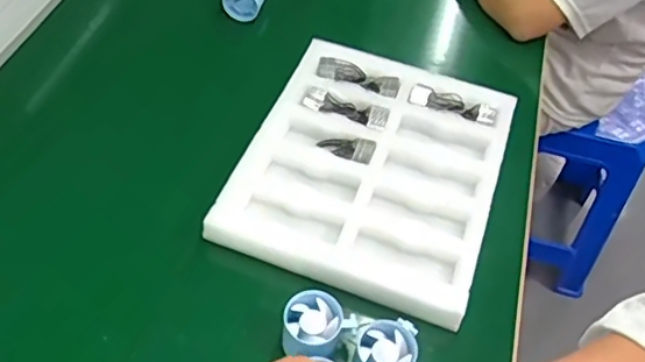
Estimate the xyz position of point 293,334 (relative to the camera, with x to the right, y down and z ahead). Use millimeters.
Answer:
(-26, 140, 592)

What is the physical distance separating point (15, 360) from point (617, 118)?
46.24 inches

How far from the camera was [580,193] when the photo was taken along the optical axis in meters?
1.834

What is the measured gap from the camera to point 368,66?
0.848 m

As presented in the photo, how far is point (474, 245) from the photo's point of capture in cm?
68.4

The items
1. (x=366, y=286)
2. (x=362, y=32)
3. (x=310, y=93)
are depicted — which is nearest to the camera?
(x=366, y=286)

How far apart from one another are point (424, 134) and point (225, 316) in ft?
1.103

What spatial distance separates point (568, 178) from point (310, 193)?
1.337m

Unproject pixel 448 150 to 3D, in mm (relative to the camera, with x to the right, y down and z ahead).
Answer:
(152, -36, 781)

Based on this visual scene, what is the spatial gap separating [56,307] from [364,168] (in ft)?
1.192

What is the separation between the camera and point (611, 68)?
1149 millimetres

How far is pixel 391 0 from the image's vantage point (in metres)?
1.369

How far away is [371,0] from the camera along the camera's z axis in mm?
1401

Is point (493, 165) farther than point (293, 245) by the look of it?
Yes

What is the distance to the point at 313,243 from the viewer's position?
0.677 meters

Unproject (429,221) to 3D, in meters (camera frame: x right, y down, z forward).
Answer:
(0.118, 0.045, 0.721)

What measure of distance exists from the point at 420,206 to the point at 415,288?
119 mm

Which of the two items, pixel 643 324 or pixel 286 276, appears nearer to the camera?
pixel 643 324

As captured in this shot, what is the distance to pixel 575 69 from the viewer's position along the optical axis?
1163 millimetres

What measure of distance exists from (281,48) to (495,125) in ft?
1.088

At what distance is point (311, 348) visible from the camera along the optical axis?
0.576 metres

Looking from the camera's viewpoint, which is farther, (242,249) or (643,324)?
(242,249)

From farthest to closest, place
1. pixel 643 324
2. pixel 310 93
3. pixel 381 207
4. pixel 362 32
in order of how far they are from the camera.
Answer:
pixel 362 32
pixel 310 93
pixel 381 207
pixel 643 324
